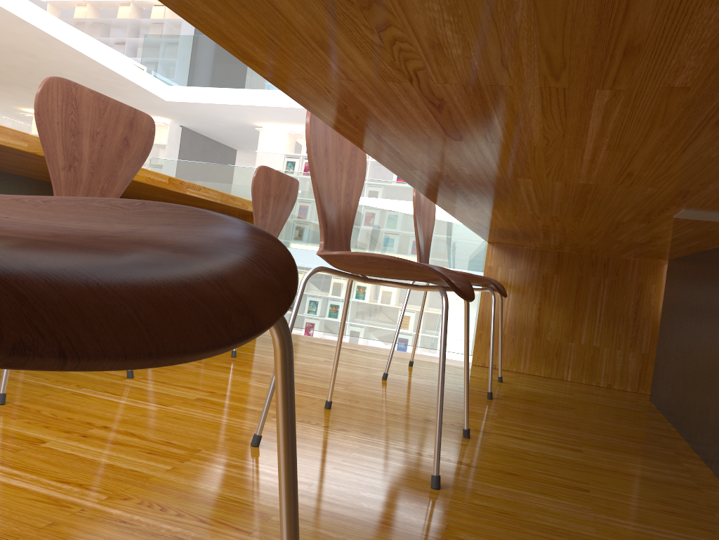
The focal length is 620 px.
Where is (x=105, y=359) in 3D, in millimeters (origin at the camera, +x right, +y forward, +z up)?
(-76, 187, -27)

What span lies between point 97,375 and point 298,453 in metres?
0.72

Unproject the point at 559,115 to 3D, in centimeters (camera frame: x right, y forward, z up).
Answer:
(21, 64, 16)

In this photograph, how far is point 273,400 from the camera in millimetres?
1626

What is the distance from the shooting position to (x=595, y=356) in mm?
2667

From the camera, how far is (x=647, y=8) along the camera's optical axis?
39 cm

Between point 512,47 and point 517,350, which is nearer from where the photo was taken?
point 512,47

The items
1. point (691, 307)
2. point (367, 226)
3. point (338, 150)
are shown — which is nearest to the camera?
point (338, 150)

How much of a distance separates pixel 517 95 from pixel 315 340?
2.44m

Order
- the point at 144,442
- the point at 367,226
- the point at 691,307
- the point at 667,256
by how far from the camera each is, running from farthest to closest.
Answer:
the point at 367,226, the point at 667,256, the point at 691,307, the point at 144,442

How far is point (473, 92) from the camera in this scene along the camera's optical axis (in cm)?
60

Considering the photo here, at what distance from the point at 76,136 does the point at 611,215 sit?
3.92 feet

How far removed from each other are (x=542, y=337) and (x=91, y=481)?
216cm

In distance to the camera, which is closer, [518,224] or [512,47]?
[512,47]

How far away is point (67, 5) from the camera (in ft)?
36.5

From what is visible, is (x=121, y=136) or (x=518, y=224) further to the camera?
(x=518, y=224)

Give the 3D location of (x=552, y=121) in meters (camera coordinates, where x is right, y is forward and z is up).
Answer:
(0.21, 0.67, 0.16)

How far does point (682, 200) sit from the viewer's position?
1054 millimetres

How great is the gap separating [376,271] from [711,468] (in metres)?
0.98

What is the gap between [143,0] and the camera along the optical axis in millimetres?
10386

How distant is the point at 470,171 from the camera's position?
1045 millimetres

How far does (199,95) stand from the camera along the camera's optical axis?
28.4 ft

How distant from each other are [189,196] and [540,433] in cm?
153
